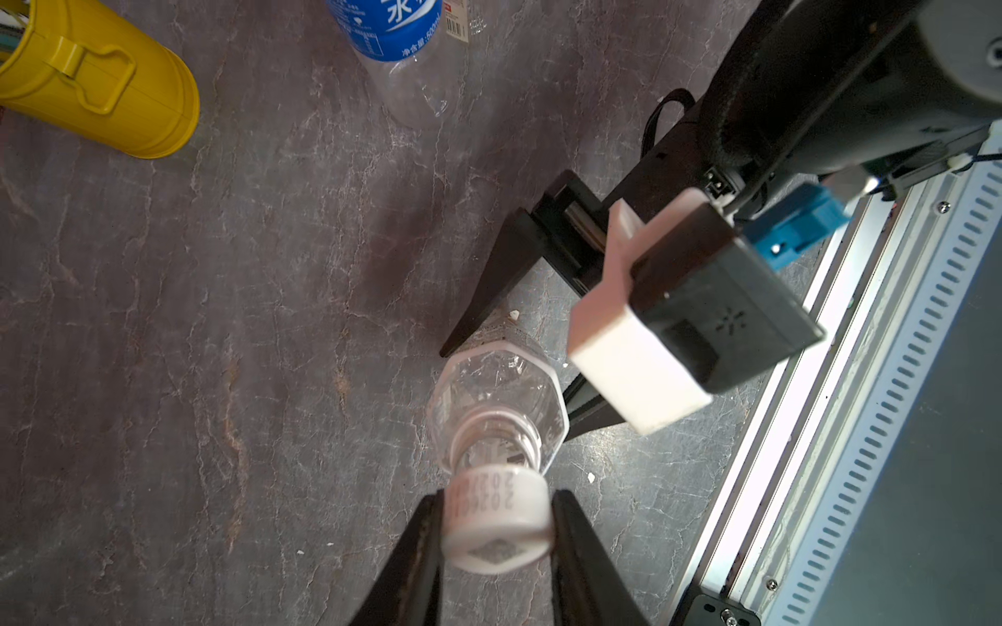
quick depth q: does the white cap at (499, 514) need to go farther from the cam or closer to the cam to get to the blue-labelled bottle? farther
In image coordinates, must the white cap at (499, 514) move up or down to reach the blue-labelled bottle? up
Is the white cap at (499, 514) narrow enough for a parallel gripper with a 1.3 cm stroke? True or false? False
